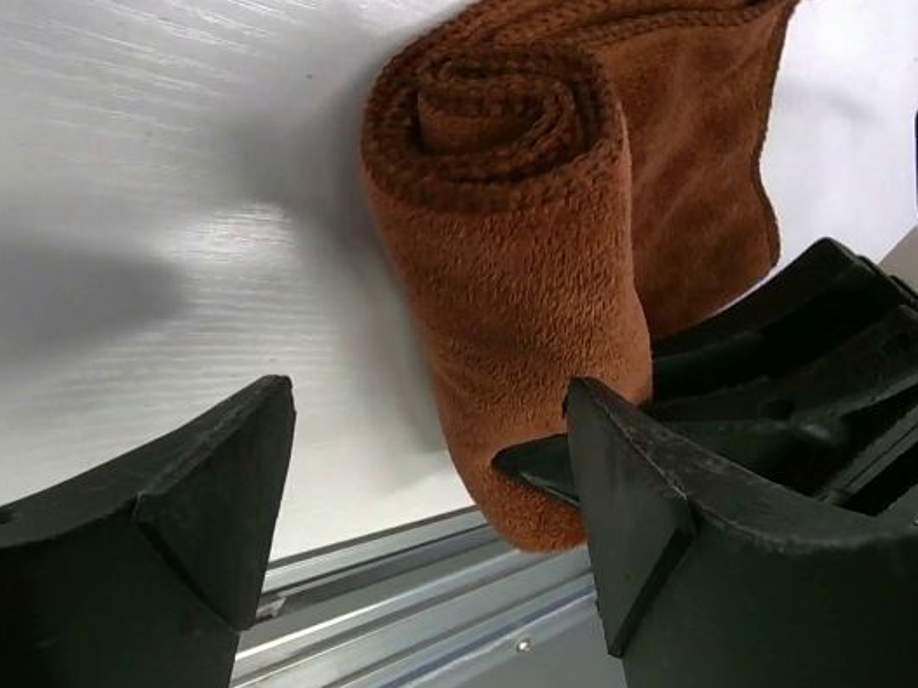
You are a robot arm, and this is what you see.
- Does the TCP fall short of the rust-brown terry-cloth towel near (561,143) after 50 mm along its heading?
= no
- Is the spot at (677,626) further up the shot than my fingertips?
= no
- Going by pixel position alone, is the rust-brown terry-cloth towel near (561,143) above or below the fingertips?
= above
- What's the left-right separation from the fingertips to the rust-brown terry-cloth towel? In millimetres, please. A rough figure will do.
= right: 27
